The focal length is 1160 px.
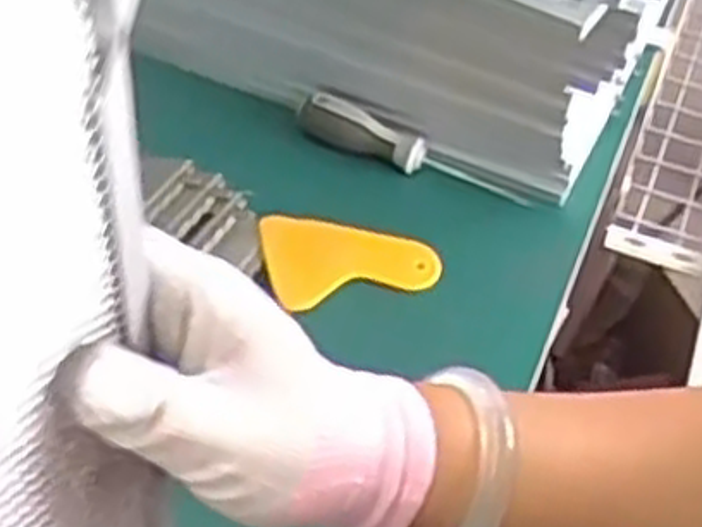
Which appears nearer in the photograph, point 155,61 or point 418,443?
point 418,443

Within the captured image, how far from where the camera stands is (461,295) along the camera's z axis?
2.243 feet

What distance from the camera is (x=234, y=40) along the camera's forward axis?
2.495ft

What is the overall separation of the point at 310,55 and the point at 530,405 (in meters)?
0.39

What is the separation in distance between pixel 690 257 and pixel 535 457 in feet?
1.98

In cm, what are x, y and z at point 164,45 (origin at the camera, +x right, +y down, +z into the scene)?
(-12.5, -14.5, 78.9)

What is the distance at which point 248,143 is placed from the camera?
74.7 centimetres

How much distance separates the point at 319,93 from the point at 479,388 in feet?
1.27

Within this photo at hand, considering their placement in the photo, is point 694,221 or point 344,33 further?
point 694,221

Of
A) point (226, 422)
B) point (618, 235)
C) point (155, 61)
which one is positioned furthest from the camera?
point (618, 235)

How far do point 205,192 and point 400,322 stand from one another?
138 millimetres

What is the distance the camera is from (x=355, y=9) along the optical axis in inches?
27.19

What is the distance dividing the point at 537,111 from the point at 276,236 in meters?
0.17

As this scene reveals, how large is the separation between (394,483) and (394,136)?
0.41 metres

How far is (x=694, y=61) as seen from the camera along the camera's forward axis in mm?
1145

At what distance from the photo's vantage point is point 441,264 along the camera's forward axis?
0.68 m

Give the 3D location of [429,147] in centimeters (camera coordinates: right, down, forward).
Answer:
(5.0, -7.3, 74.1)

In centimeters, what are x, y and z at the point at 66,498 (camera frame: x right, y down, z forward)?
(-8.1, 6.7, 33.1)

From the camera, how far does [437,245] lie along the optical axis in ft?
2.29

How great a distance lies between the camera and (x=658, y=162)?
1051mm

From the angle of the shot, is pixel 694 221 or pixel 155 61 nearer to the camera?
pixel 155 61

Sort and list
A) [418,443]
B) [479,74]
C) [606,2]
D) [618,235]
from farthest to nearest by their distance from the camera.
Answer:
[618,235] > [479,74] > [606,2] > [418,443]

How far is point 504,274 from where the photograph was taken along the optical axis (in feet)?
2.27
